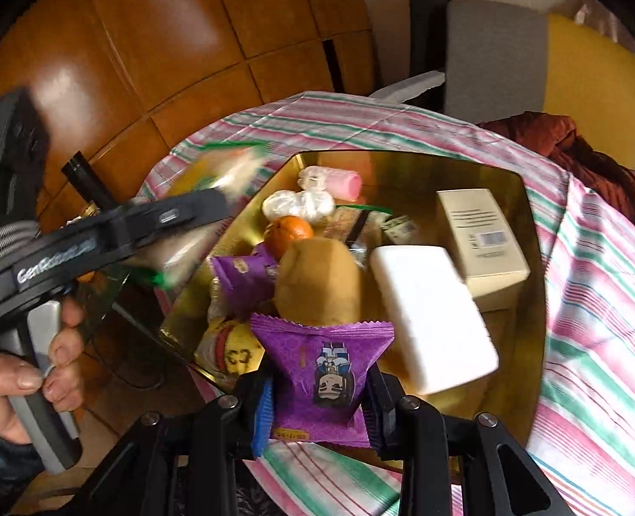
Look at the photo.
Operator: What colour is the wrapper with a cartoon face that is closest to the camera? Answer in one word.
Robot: Purple
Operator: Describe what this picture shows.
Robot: A black gripper is at a gold-coloured tray of wrapped sweets, fruit and small packages on a striped cloth, with a person's hand at the left edge.
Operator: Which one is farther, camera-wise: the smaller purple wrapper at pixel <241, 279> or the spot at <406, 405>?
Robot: The smaller purple wrapper at pixel <241, 279>.
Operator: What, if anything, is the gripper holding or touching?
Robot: The gripper has a purple wrapped sweet with a cartoon face between its jaws.
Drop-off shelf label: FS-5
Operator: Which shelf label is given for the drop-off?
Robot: The drop-off shelf label is FS-5.
